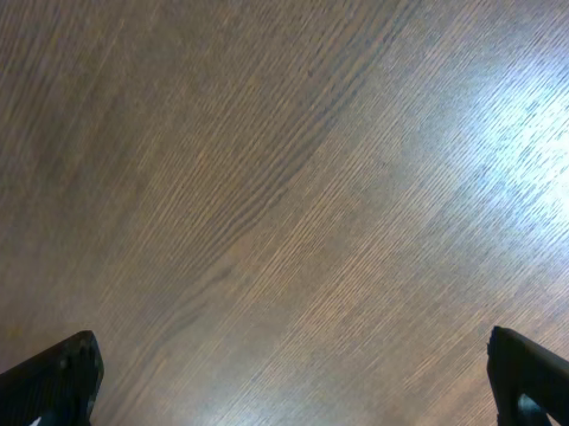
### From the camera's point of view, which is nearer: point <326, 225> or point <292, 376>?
Point <326, 225>.

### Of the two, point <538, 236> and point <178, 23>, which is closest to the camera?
Point <178, 23>.

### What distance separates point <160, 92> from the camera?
25.7 cm.

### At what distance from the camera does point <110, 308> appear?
31.1 cm.

